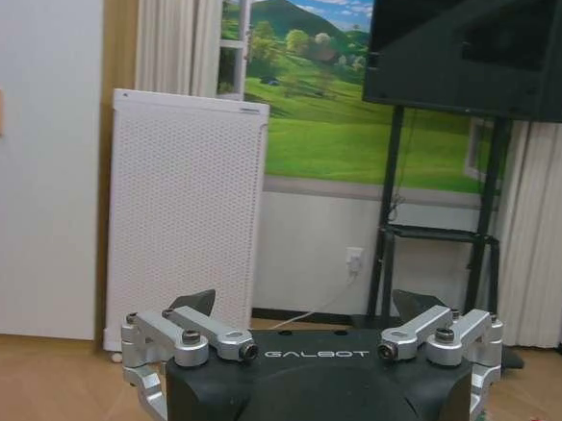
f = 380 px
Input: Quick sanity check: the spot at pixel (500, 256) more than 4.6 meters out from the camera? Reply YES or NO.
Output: NO.
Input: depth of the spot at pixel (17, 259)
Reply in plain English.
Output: Seen from the camera, the spot at pixel (17, 259) lies at a depth of 1.45 meters.
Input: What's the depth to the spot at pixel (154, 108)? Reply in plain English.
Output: The photo places the spot at pixel (154, 108) at a depth of 1.35 meters.
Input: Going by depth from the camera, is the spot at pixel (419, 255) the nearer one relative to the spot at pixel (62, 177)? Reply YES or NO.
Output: NO.
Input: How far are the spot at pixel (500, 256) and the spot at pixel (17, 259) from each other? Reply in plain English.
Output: The distance from the spot at pixel (500, 256) to the spot at pixel (17, 259) is 2.16 meters.
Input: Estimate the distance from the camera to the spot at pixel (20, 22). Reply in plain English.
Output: The camera sees the spot at pixel (20, 22) at a depth of 1.32 meters.
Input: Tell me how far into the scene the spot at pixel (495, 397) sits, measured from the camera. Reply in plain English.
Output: Measured from the camera, the spot at pixel (495, 397) is 1.46 meters away.
